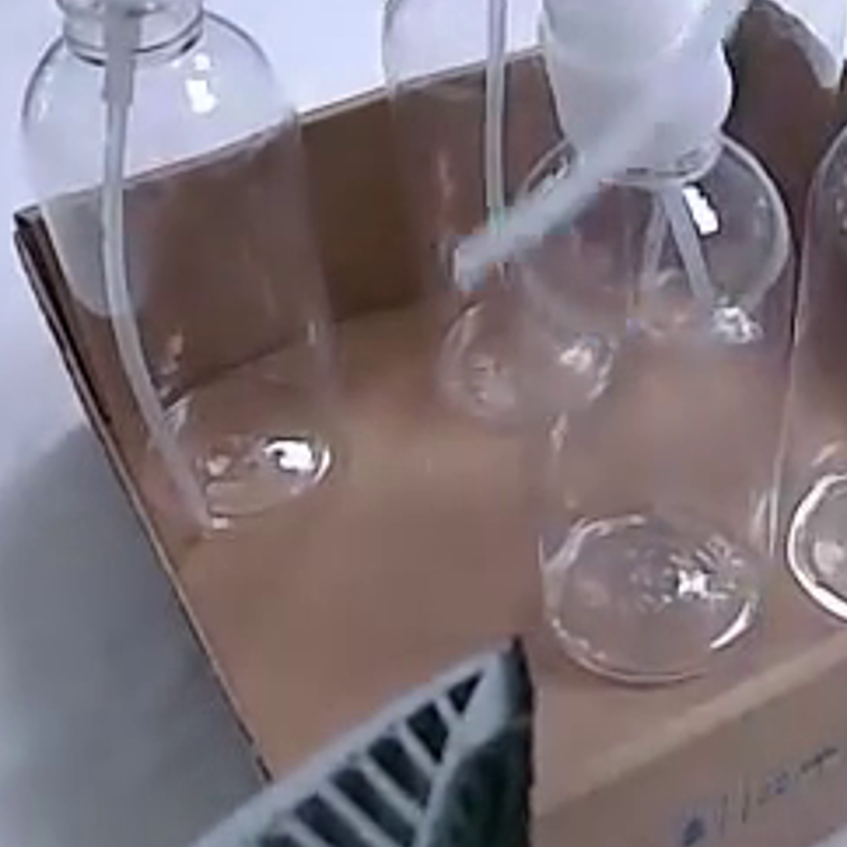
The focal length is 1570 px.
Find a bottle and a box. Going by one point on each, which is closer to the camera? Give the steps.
Bottle: at (159, 120), depth ≈ 24.9 cm
Box: at (323, 607), depth ≈ 29.9 cm
Compare the depths: 24.9 < 29.9
Closer to the camera: bottle
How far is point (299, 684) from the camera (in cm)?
28.7
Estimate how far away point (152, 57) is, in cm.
24.4
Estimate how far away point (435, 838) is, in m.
0.098
